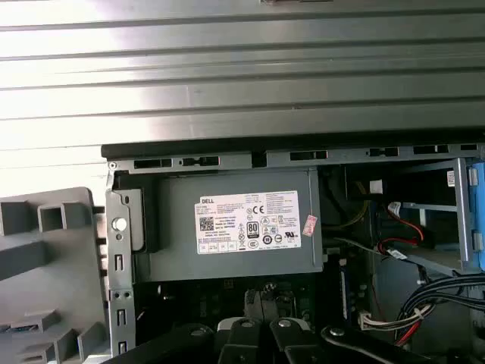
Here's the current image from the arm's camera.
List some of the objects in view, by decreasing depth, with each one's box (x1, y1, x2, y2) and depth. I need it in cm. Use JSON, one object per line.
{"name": "white cable connector", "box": [358, 311, 372, 331], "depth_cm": 34.2}
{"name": "black cable bundle", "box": [395, 274, 485, 345], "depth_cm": 30.9}
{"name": "gray metal power supply", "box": [142, 168, 322, 281], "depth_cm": 22.4}

